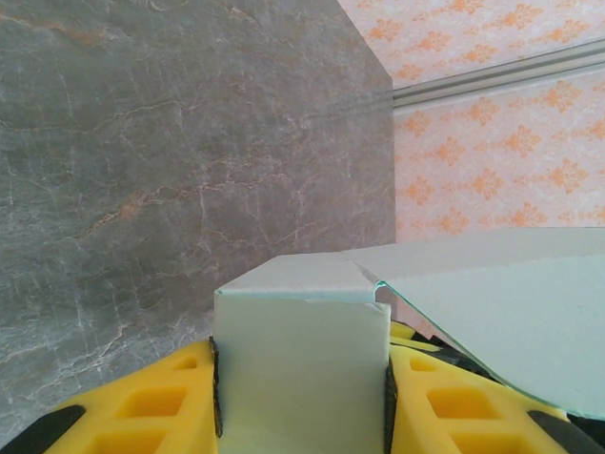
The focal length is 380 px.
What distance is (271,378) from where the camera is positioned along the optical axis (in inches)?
3.14

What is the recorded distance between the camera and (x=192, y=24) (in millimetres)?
284

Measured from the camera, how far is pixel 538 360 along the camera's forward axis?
0.227 ft

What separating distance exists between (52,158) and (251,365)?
0.579 feet

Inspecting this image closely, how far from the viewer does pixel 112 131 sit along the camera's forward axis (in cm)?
22.3

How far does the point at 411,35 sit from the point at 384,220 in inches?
12.14

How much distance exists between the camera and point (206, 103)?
293mm

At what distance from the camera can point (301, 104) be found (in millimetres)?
423

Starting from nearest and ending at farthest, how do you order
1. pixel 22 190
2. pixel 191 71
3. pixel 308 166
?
pixel 22 190, pixel 191 71, pixel 308 166

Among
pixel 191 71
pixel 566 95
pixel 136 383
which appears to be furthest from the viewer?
pixel 566 95

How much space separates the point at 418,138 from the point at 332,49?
13.29 inches

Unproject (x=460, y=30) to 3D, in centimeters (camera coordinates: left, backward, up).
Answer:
(-25.4, -59.9, 31.4)

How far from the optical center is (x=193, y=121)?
281mm

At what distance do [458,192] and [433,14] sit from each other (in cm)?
31.0

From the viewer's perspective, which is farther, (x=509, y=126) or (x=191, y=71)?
(x=509, y=126)

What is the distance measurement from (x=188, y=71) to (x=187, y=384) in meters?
0.26

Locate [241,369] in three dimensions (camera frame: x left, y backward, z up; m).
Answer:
(0.013, -0.081, -0.031)

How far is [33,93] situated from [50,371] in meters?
0.14

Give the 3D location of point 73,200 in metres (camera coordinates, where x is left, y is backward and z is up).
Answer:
(0.125, -0.201, 0.014)

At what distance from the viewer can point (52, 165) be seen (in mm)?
193

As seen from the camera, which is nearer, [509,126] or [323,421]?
[323,421]

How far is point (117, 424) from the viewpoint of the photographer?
0.06m
